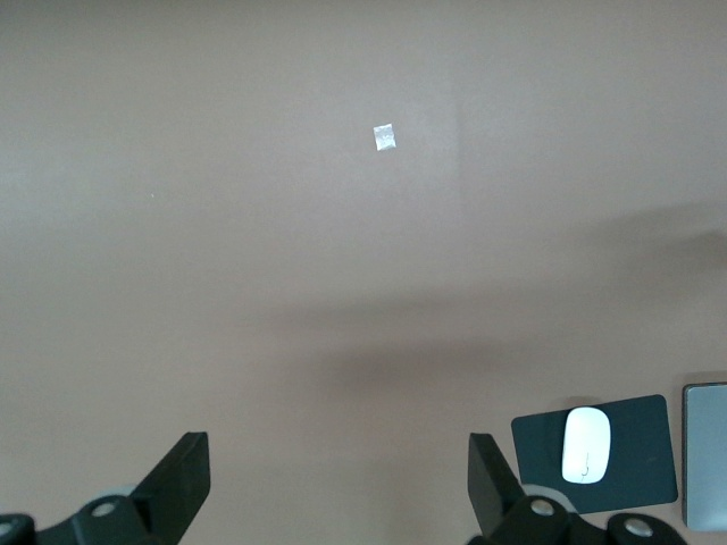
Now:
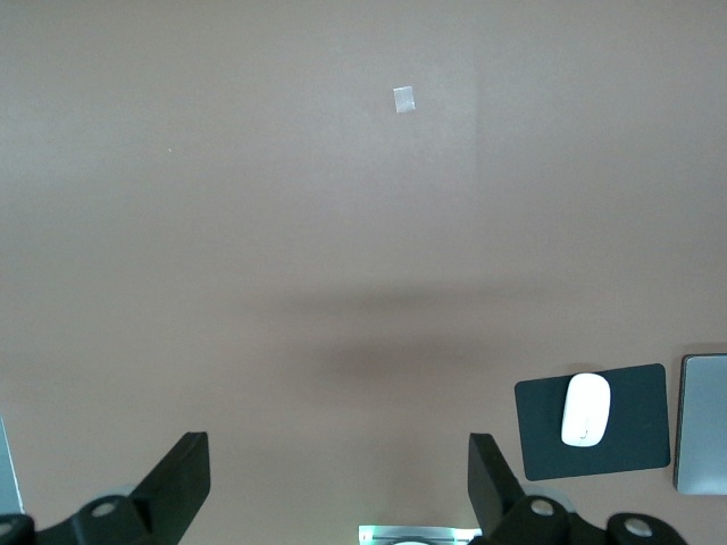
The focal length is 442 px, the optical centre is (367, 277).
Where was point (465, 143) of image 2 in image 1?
[447, 178]
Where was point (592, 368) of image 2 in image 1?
[590, 401]
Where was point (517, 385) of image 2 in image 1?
[514, 420]
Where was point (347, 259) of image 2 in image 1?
[333, 298]
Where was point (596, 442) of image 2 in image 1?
[599, 478]
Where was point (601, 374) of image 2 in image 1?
[599, 407]
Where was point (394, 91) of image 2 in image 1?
[374, 130]
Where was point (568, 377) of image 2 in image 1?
[566, 411]
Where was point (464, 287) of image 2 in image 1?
[453, 323]
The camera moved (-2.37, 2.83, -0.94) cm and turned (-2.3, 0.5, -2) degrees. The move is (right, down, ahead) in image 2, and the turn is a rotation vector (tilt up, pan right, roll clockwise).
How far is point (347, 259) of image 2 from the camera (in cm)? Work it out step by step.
In image 1: (333, 298)
Lens distortion: small
Without the rotation = (333, 298) rotated by (2.3, -0.5, 2) degrees = (329, 279)
Disparity in y = 279 − 259 = 20 px
Pixels from centre = 279 − 277 = 2 px
Depth = (focal length × move down − pixels from centre × move ahead) / disparity = (442 × 2.83 − 2 × (-0.94)) / 20 = (1250.86 − (-1.88)) / 20 = 1252.74 / 20 = 62.6 cm
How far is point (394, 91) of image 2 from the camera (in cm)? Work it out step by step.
In image 1: (374, 130)
Lens distortion: small
Without the rotation = (374, 130) rotated by (2.3, -0.5, 2) degrees = (376, 110)
Disparity in y = 110 − 91 = 19 px
Pixels from centre = 110 − 277 = -167 px
Depth = (focal length × move down − pixels from centre × move ahead) / disparity = (442 × 2.83 − (-167) × (-0.94)) / 19 = (1250.86 − 156.98) / 19 = 1093.88 / 19 = 57.6 cm
